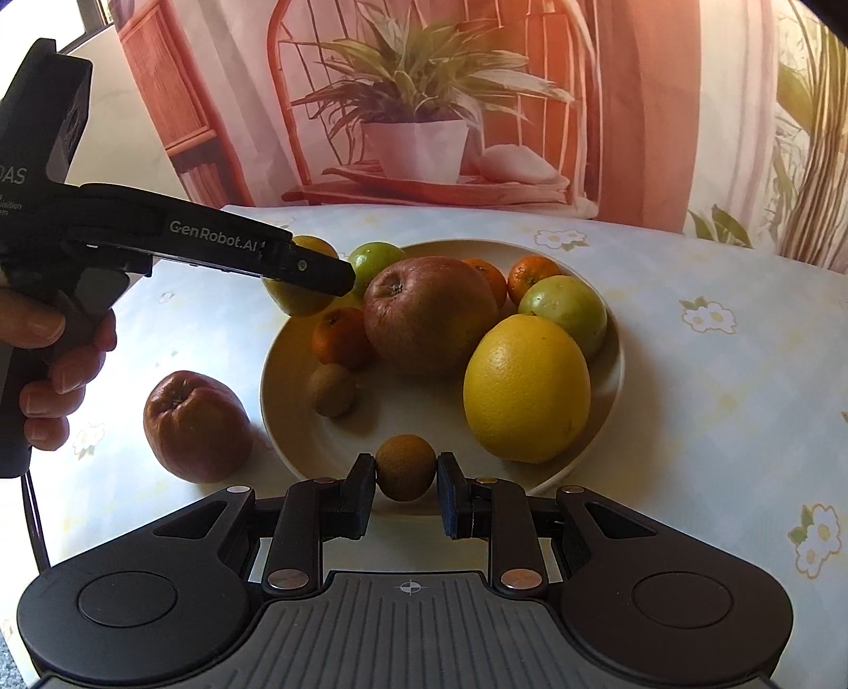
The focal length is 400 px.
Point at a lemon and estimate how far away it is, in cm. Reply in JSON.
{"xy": [525, 388], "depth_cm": 14.5}
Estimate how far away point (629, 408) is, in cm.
18.4
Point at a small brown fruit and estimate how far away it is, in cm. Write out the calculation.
Location: (404, 458)
Endpoints: (405, 434), (405, 501)
Span in the image = 501 - 434 = 67 px
True span ≈ 2.2 cm
Distance = focal length * true span / span in the image = 400 * 2.2 / 67 = 13.1 cm
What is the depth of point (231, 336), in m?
0.294
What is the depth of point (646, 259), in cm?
26.0
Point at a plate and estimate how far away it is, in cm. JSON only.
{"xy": [316, 445], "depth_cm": 19.7}
